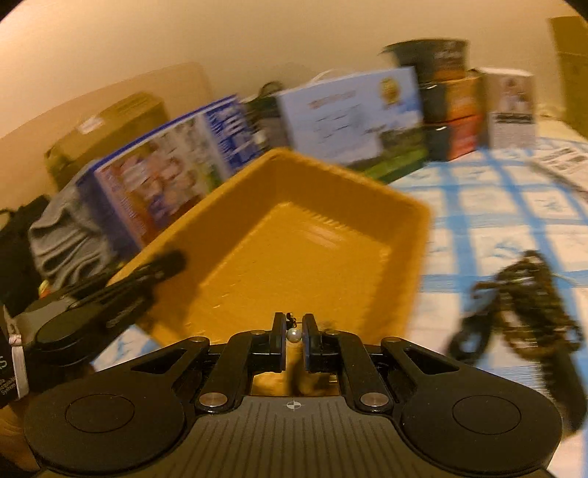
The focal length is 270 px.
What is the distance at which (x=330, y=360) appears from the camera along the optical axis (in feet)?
0.287

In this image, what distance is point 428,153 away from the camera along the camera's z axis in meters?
0.476

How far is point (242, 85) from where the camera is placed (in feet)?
3.819

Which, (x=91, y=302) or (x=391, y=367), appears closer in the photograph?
(x=391, y=367)

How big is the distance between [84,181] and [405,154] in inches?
19.63

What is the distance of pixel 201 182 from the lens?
351 mm

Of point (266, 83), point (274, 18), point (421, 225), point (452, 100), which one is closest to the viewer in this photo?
point (421, 225)

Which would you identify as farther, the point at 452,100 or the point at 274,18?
the point at 274,18

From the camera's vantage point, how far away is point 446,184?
0.398 m

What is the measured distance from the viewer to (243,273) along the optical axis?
0.284 meters

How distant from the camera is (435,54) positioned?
352 millimetres

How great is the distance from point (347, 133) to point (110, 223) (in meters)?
0.351

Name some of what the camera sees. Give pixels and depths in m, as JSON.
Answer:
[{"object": "tray", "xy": [294, 235], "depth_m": 0.326}]

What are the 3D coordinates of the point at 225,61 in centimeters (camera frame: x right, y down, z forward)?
(-33.5, -95.6, 109.2)

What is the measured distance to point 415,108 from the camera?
413 mm

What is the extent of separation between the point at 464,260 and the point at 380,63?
3.369ft

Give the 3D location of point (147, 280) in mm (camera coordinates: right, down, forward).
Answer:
(-104, 19, 176)

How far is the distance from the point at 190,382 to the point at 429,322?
0.715 feet
